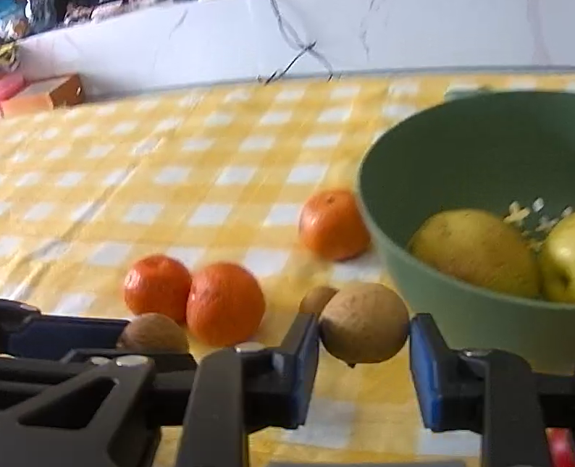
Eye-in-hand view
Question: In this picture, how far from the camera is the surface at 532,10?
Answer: 144.9 centimeters

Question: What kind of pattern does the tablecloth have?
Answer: A yellow and white check.

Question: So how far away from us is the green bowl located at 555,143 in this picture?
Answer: 30.9 centimeters

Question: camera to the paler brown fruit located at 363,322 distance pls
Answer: 13.6 centimeters

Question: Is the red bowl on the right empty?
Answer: The bowl on the right is green rather than red, and it isn't empty, as there is fruit in it.

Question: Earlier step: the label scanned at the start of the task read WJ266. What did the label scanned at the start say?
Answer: The label scanned at the start read WJ266.

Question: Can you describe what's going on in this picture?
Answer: A dark gripper is holding a round, brownish fruit over a table with a checked cloth. A few small orange fruits lie on the cloth nearby, and a green bowl with yellowish fruit in it stands on the right. A pale wall-like surface with dark, branching lines is behind the table.

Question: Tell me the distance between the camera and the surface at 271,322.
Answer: 30.4 centimeters

